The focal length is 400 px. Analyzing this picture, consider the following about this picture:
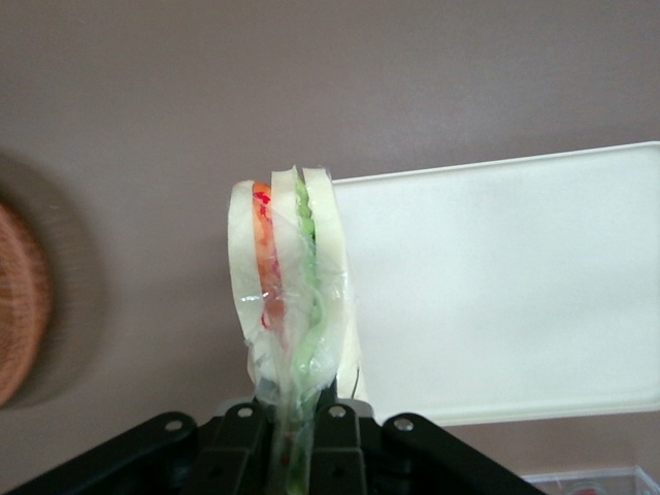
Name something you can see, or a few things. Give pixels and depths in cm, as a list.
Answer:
- tray [504, 289]: 39.9 cm
- sandwich [294, 278]: 15.4 cm

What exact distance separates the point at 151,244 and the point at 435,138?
30.9 cm

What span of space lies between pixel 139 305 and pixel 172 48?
0.265 metres

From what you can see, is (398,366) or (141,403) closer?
(398,366)

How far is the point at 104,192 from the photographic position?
415 millimetres

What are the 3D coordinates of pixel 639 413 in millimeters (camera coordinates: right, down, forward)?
(316, 165, 410)

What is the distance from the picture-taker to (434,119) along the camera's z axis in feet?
1.251

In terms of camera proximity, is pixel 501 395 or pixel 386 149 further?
pixel 501 395

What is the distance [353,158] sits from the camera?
0.392 m

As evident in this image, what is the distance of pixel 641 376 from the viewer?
40.3 centimetres

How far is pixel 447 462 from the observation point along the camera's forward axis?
94 mm

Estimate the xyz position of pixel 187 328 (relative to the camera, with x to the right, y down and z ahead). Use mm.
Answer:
(-157, 82, 431)

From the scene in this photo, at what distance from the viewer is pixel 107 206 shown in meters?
0.417

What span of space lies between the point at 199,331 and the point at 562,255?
1.248 ft

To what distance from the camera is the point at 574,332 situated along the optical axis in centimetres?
40.1

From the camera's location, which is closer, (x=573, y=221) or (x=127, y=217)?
(x=573, y=221)

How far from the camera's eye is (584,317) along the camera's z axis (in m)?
0.398

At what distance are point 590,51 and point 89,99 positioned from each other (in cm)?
48.4
